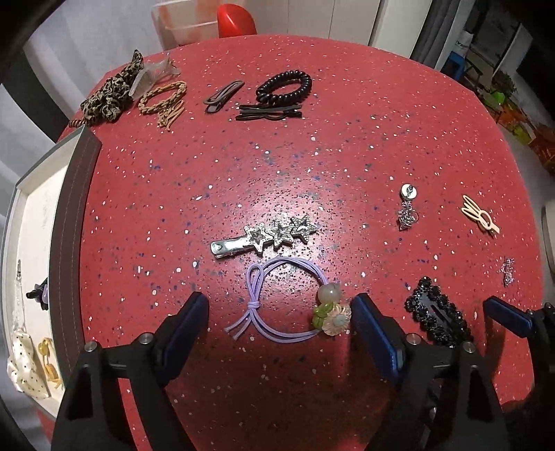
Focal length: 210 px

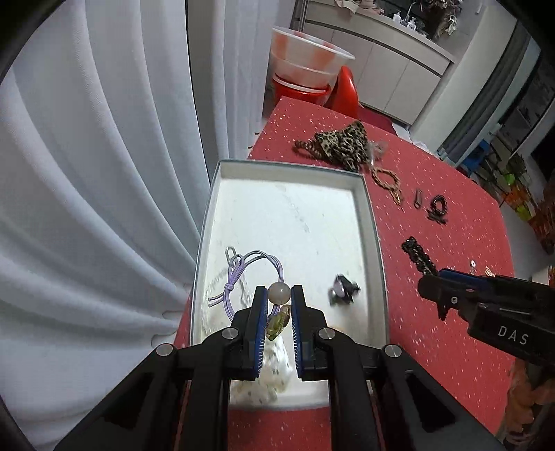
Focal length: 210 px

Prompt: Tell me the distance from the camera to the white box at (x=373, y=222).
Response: roughly 26.4 cm

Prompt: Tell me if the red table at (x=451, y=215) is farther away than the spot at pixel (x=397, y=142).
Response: no

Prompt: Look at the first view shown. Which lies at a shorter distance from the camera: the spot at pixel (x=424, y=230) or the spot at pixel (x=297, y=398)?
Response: the spot at pixel (x=297, y=398)

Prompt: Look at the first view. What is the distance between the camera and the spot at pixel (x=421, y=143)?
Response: roughly 16.0 cm

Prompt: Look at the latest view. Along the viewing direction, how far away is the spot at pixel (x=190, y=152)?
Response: roughly 43.2 cm

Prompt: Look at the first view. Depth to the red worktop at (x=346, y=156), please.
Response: roughly 15.0 cm

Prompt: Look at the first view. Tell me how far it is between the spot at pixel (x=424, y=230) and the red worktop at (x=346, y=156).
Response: roughly 8.2 cm

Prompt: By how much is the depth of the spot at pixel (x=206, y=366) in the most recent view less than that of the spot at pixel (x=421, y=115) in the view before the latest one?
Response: 11.7 cm

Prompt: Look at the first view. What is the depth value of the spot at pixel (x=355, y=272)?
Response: roughly 12.5 cm

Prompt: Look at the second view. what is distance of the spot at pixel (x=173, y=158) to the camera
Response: roughly 39.1 cm

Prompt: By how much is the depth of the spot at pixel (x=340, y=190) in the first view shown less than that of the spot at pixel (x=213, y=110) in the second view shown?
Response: 35.0 cm

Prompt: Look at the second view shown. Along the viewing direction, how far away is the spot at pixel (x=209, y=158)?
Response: roughly 66.3 cm

